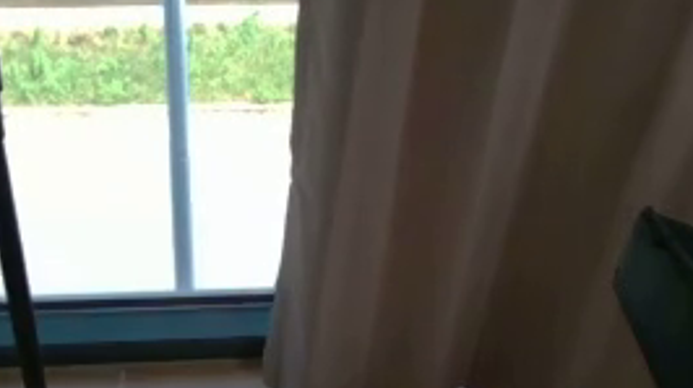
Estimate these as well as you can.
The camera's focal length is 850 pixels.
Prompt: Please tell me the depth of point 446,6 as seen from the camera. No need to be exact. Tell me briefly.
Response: Close to 38 in.

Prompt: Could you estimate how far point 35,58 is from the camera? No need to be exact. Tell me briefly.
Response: It's roughly 49 in from the lens.

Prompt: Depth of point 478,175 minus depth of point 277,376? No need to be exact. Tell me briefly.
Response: Close to -11 in.

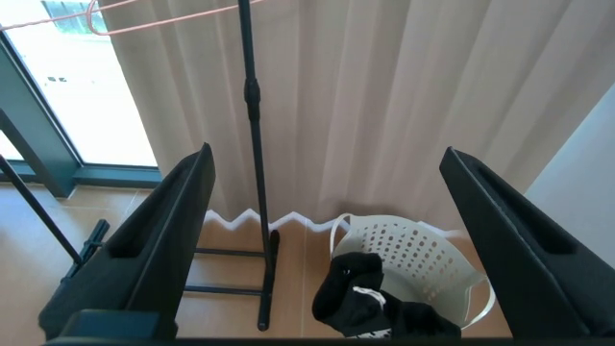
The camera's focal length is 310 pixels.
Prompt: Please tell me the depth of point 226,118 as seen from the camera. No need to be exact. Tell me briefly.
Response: Close to 41 in.

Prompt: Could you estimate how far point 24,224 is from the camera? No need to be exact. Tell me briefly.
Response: It's roughly 54 in from the lens.

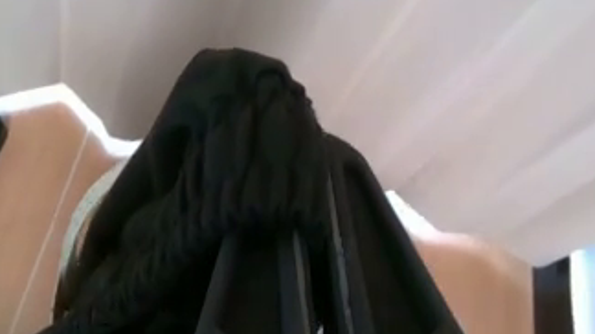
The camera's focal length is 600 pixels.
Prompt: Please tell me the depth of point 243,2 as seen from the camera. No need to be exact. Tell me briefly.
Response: Close to 28 in.

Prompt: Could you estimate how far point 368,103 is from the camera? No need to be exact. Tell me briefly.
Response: It's roughly 32 in from the lens.

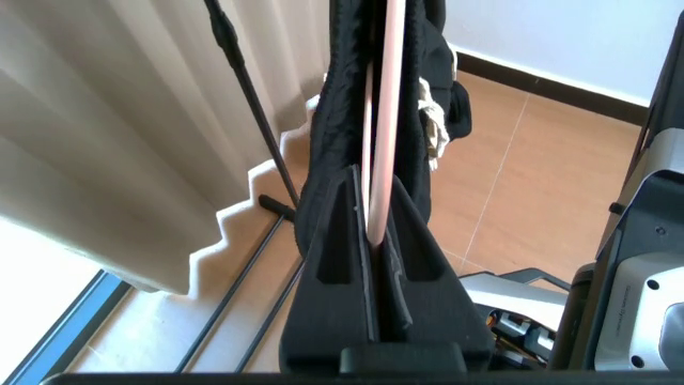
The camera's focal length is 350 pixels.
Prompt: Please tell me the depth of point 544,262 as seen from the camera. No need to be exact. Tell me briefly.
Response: Close to 45 in.

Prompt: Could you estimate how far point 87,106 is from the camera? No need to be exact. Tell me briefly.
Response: It's roughly 27 in from the lens.

